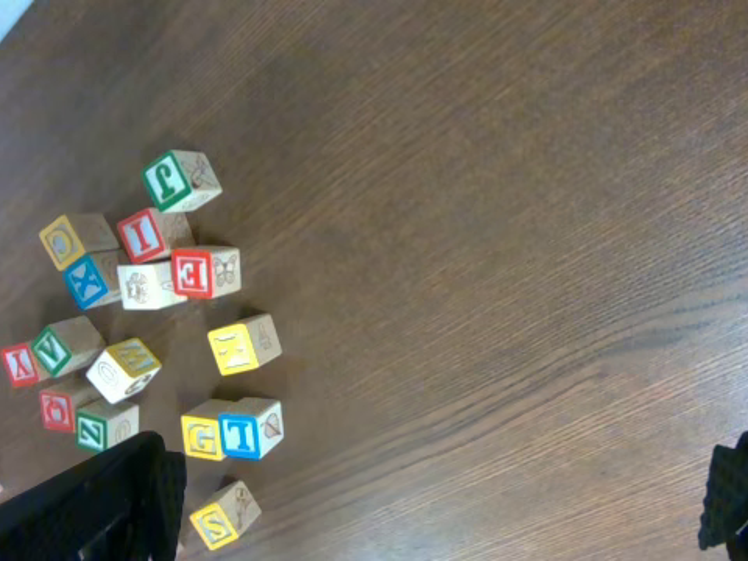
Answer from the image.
Mirror this picture across its vertical midline: is the red-faced cube seen at 208,264 now right or left of centre? Answer: right
If you cut the picture in two and binned the half with the yellow cube seen at 245,343, which half, right or left, did you bin? Answer: left
